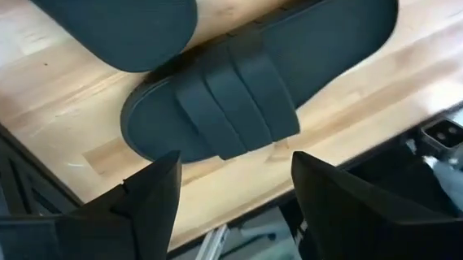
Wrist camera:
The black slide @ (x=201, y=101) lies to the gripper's left.
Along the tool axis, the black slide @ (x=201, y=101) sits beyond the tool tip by 92 mm.
